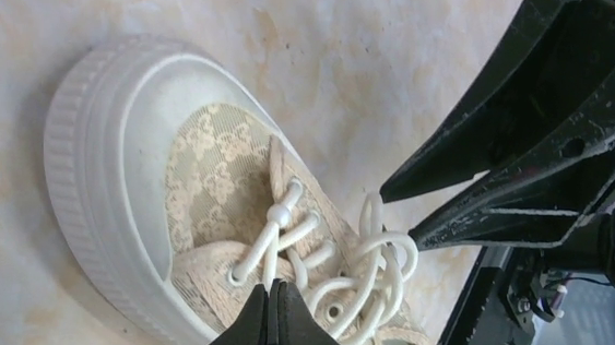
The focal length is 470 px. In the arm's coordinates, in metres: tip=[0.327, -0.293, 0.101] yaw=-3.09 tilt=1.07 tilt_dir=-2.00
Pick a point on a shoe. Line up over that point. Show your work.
Shoe: pixel (192, 207)
Where the gripper would land: (212, 286)
Offset right in the image: about -0.002 m
Offset up in the image: about 0.029 m
Image right, in the arm's axes = (cos(yaw), sin(yaw)) = (cos(-3.09), sin(-3.09)) = (-0.999, -0.052)
Image up, in the arm's axes = (-sin(yaw), cos(yaw)) = (0.052, -0.999)
Move = offset right * image right + offset up * image up = -0.002 * (-0.999, -0.052) + 0.029 * (0.052, -0.999) = (0.004, -0.029) m
Target = tip + move = (0.327, -0.293) + (0.004, -0.029) = (0.331, -0.322) m
Length of the move = sqrt(0.004^2 + (-0.029)^2) = 0.029 m
Lined up before the move (within 0.02 m)? 0.029 >= 0.02, so no
